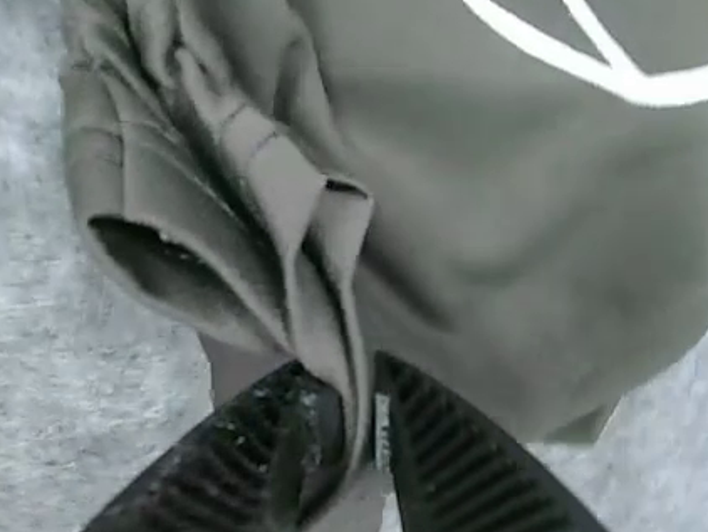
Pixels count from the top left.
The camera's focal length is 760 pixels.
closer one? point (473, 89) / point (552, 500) point (552, 500)
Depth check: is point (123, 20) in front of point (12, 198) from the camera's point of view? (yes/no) yes
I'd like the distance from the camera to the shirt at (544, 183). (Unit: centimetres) 17.4 centimeters
